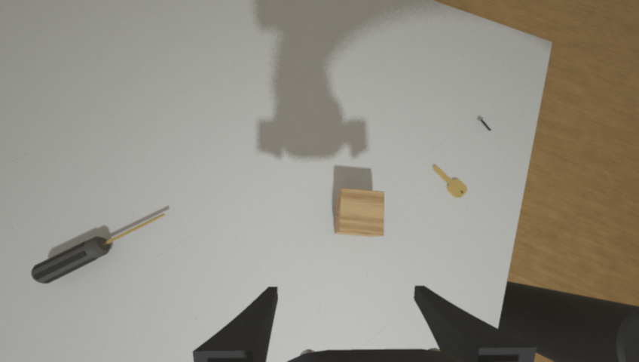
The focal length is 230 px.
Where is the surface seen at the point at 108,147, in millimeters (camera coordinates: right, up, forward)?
(-252, 40, 270)

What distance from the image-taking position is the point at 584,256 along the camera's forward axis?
0.853m

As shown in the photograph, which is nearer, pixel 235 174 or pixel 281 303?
pixel 281 303

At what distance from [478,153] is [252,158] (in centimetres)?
28.1

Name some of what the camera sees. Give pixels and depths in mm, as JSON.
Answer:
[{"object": "key", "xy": [452, 185], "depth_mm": 269}, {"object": "block", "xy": [359, 213], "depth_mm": 217}, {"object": "bolt", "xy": [481, 120], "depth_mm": 294}, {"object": "screwdriver", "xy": [77, 256], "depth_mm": 218}]

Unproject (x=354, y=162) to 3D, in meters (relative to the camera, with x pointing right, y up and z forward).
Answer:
(0.043, 0.022, 0.276)

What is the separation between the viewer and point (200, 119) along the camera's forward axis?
28.4cm

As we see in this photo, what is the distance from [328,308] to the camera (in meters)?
0.233

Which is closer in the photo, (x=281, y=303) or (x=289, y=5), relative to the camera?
(x=281, y=303)

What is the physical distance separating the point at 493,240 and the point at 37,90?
1.914ft

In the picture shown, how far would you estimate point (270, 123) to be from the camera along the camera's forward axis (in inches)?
11.27

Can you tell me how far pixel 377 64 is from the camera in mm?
316

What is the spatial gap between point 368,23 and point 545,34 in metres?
1.419

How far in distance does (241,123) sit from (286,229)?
5.68 inches

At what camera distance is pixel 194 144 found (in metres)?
0.275

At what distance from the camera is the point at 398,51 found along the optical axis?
0.323 m

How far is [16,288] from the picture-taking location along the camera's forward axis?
0.228 m

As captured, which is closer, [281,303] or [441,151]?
[281,303]
